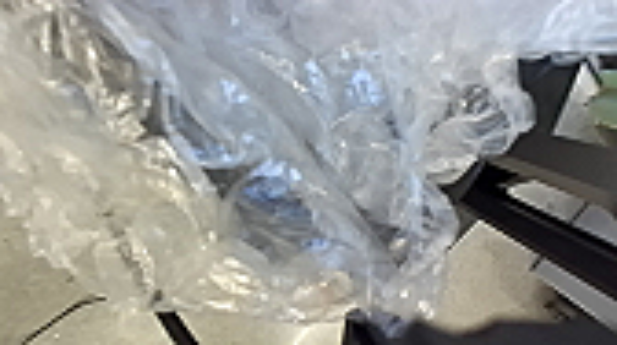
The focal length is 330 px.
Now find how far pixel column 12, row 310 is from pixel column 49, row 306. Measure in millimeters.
64 millimeters

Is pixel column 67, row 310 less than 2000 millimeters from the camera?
yes

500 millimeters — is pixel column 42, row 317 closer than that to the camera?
no

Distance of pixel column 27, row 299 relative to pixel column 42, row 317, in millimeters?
53 millimeters

